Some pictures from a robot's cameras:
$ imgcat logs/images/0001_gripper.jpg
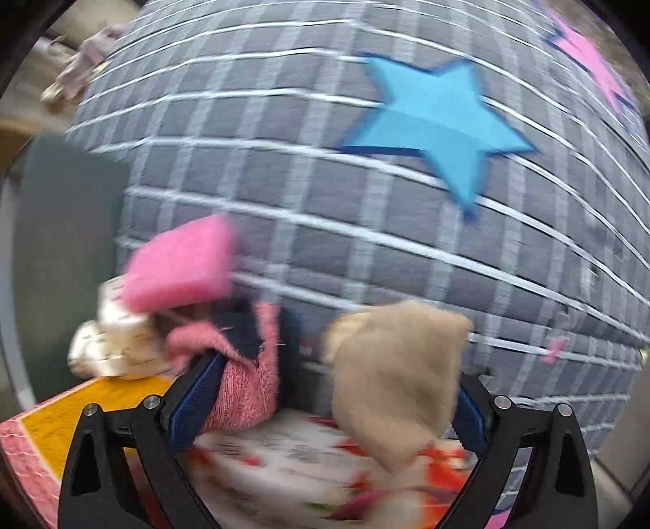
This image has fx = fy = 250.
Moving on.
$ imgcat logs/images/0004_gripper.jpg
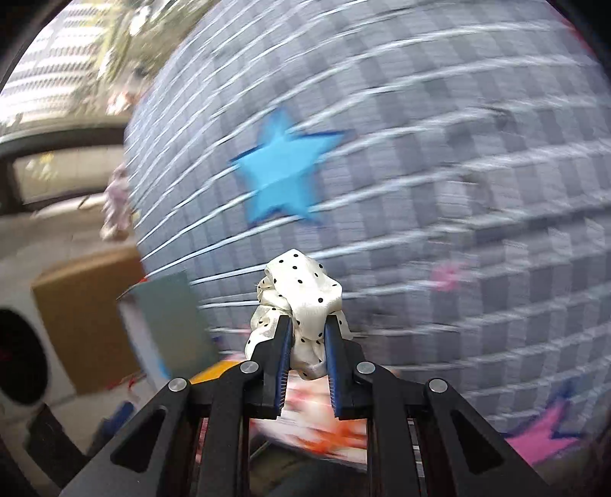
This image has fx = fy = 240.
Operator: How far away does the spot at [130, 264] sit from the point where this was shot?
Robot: That's 89.3 cm.
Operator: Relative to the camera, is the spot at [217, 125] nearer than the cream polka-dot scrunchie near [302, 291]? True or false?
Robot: false
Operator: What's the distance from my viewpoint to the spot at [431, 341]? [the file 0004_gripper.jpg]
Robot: Depth: 17.7 cm.
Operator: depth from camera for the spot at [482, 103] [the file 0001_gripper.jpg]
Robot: I'd estimate 11.3 cm.
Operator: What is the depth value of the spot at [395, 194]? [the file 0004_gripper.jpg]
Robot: Around 16.8 cm.
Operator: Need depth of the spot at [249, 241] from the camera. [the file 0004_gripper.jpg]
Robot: Close to 26.0 cm.
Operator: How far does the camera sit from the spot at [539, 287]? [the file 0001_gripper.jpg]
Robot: Estimated at 11.9 cm.
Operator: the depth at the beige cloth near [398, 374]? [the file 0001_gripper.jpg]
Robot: Estimated at 7.8 cm.
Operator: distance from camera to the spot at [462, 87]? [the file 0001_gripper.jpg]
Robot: The spot at [462, 87] sits about 11.3 cm away.
